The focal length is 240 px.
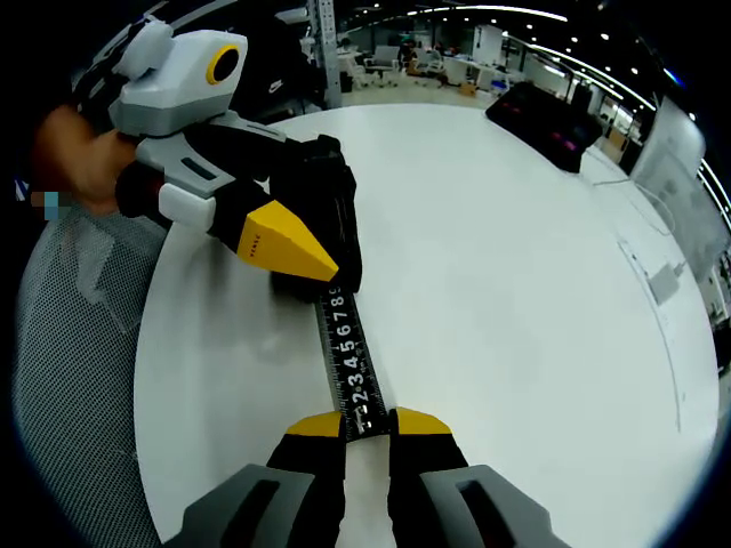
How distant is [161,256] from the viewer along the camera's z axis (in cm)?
20.0

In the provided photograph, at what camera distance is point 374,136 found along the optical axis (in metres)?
0.279

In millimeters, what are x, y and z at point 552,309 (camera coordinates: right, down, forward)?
(143, 15, 148)

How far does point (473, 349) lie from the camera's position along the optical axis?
13.9cm

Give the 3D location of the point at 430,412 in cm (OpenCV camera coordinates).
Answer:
(3.5, 7.0, 12.2)

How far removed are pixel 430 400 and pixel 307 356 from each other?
0.078 meters

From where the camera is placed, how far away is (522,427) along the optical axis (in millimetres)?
110

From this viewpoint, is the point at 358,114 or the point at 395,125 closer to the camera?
the point at 395,125

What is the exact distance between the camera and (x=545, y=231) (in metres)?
0.187

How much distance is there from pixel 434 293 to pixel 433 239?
4.9 cm

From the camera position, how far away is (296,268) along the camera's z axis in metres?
0.117

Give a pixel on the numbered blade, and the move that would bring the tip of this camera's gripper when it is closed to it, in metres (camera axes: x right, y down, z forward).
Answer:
(346,363), offset (-0.015, -0.025, -0.008)

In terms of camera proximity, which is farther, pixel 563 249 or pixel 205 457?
pixel 563 249

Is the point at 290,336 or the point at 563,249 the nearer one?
the point at 290,336

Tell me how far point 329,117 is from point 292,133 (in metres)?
0.085

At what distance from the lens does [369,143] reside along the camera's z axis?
0.875 ft

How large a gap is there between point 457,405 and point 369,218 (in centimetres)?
15.5

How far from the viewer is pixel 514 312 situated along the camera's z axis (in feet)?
0.490

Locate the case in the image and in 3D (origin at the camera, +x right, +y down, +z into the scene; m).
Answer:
[324,204], at (-0.023, -0.046, 0.124)
